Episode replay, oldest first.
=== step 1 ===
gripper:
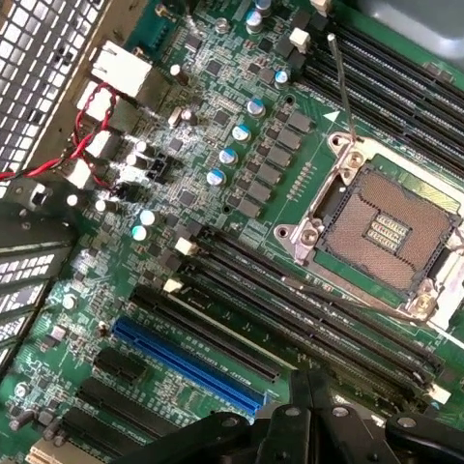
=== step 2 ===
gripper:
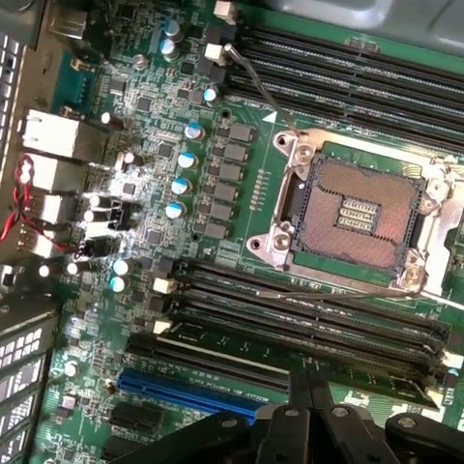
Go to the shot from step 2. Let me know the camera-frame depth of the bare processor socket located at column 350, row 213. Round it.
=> I'd say 8 in.
